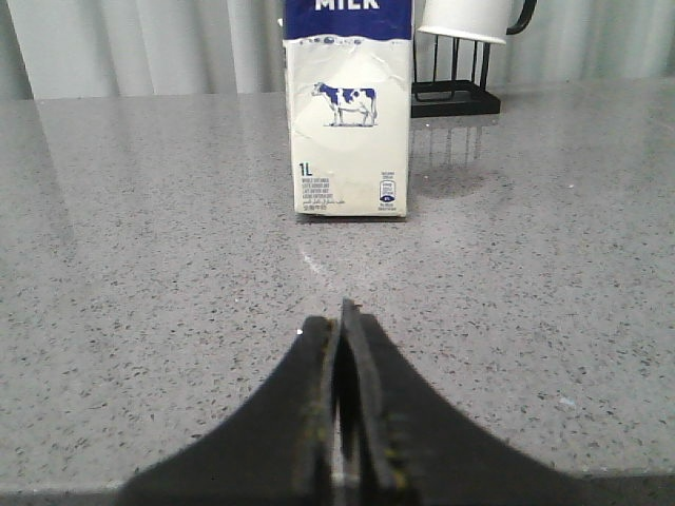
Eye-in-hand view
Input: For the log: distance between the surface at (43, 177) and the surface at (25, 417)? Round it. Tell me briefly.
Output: Straight line: 31 cm.
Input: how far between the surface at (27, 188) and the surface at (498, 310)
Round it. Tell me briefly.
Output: Somewhere around 38 cm.
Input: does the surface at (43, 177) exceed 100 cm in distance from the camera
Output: no
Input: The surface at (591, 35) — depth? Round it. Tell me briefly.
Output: 74 cm.
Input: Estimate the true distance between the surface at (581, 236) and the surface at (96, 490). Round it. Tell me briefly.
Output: Best guess: 28 cm.
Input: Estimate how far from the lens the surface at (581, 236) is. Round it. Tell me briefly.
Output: Approximately 32 cm.
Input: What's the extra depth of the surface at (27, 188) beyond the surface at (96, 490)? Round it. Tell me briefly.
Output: Approximately 26 cm.
